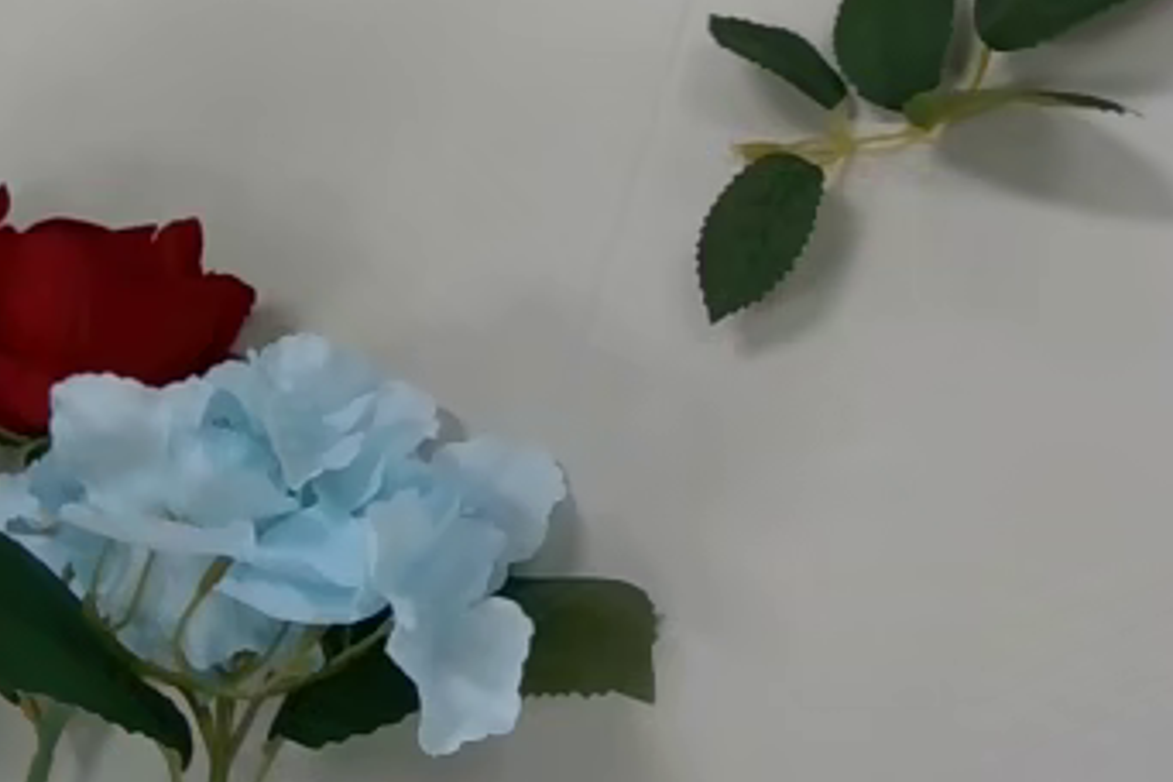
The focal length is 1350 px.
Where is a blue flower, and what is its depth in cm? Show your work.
Pixel: (200, 529)
Opposite edges: (54, 406), (528, 654)
Apparent size = √((528 - 54)² + (654 - 406)²) = 535 px
Real size ≈ 12.0 cm
Distance from the camera = focal length × real size / apparent size = 1350 × 12.0 / 535 = 30.3 cm
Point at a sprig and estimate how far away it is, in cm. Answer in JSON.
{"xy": [893, 36], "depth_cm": 33.1}
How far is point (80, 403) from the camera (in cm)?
29.6
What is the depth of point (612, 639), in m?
0.308
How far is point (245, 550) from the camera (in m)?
0.279
